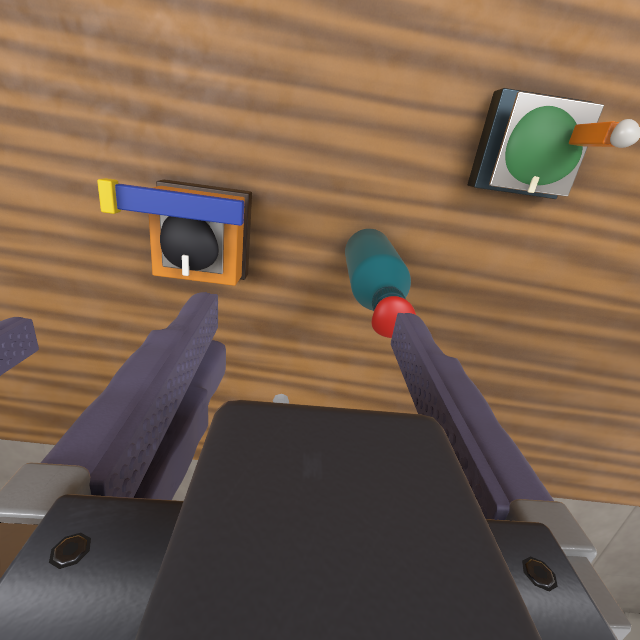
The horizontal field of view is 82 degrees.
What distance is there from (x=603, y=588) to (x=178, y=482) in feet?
0.354

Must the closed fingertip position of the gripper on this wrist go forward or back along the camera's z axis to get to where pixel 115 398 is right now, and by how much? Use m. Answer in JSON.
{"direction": "back", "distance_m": 0.076}

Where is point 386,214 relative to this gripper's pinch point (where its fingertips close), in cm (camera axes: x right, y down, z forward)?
(9.8, -14.7, 34.4)

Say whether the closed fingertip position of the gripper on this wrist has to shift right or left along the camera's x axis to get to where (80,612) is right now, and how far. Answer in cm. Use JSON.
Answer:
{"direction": "left", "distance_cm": 2.3}

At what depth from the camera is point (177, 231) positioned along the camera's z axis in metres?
0.437

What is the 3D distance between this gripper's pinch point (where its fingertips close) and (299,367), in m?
0.461

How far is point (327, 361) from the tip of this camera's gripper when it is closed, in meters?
0.453

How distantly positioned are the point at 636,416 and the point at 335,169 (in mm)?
678

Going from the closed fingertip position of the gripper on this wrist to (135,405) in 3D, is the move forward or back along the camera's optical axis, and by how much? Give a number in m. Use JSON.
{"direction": "back", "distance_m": 0.076}

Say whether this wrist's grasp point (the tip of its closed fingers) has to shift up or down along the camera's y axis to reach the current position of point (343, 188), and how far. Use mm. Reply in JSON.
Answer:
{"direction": "up", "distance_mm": 178}

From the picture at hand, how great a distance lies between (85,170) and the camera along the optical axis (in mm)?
493

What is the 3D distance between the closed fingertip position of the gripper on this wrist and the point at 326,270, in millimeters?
387

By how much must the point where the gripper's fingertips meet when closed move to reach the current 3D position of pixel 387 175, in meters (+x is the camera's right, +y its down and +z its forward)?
(0.096, -0.192, 0.323)

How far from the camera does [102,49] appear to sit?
1.430 ft

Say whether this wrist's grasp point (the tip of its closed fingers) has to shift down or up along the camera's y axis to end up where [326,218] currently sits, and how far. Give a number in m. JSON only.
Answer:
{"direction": "up", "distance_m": 0.142}

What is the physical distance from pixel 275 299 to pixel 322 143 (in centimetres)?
22.9

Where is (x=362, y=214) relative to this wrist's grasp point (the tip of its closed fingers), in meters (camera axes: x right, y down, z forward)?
(0.065, -0.147, 0.345)

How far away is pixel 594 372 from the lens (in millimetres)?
619

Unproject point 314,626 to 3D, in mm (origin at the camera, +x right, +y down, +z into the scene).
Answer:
(0, 23, 27)

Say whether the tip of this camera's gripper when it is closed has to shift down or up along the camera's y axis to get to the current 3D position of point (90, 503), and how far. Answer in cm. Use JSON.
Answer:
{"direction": "down", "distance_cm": 2.8}
